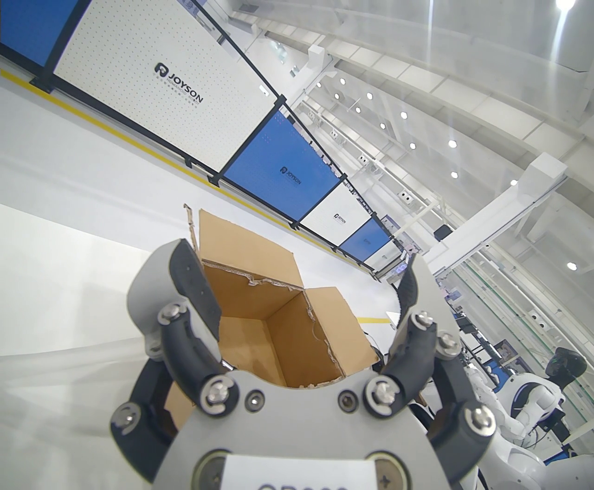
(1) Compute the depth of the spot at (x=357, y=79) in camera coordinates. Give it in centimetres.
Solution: 838.3 cm or so.
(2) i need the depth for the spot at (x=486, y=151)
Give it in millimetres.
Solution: About 6629 mm.
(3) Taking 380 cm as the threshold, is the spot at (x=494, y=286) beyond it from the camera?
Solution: Yep.
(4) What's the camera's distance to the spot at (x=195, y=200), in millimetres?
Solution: Depth: 2024 mm.
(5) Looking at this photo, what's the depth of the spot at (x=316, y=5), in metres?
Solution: 7.244 m from the camera.
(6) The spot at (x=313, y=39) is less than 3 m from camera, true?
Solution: Nope.
